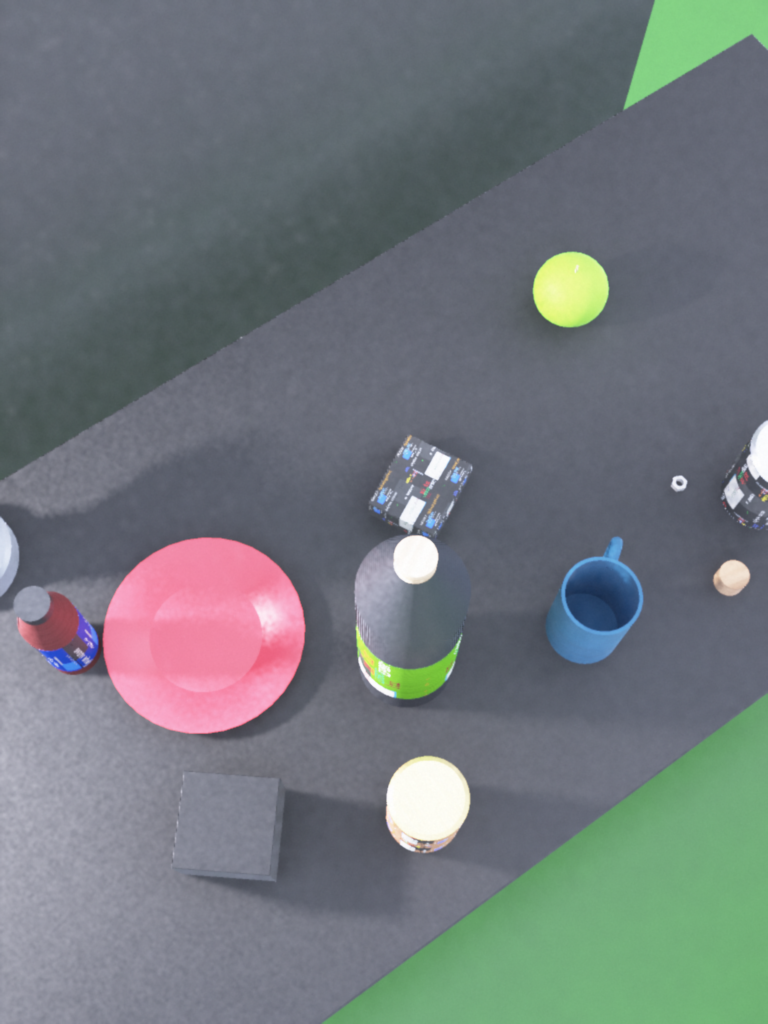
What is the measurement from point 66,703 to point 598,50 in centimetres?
103.9

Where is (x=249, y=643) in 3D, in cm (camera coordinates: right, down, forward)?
(-12.6, 12.3, 114.1)

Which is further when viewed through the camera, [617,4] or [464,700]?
[617,4]

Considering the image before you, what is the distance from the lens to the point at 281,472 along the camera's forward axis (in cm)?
120.5

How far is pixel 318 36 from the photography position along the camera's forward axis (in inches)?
47.18

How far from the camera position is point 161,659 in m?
1.14

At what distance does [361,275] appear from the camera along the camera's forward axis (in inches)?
50.54

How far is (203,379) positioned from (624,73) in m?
0.79

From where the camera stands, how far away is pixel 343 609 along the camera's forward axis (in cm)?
115.7

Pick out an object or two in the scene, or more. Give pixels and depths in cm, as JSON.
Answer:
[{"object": "mug", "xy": [595, 606], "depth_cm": 115.5}, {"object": "bottle", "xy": [57, 630], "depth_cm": 102.5}]

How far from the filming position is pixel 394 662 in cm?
96.6

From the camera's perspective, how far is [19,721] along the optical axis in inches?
44.03

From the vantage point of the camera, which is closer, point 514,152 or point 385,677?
point 385,677

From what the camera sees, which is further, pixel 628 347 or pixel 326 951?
pixel 628 347

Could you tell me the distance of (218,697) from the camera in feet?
3.67

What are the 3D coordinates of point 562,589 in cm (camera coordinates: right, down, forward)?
(15.4, 6.7, 105.5)

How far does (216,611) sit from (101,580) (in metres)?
0.12

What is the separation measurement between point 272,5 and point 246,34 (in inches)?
1.39
